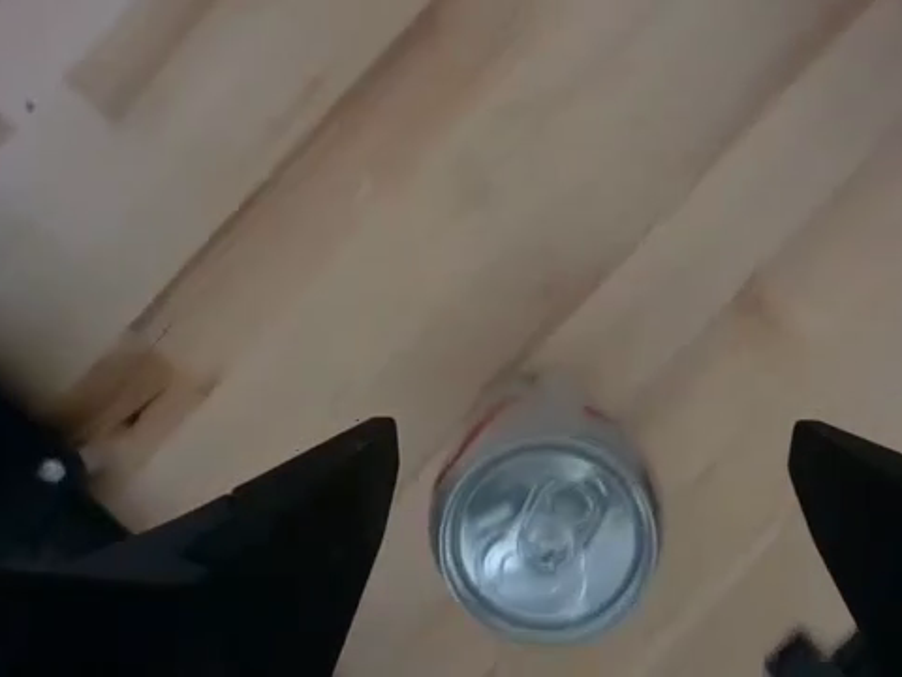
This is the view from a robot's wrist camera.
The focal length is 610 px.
Along the approach direction, how far must the gripper still advance to reach the upright can at (x=544, y=533)?
Answer:
~1.4 in
Across and up/down, how far is the upright can at (x=544, y=533) from where the TCP is pointing?
Answer:
0.4 in to the left, 1.8 in down
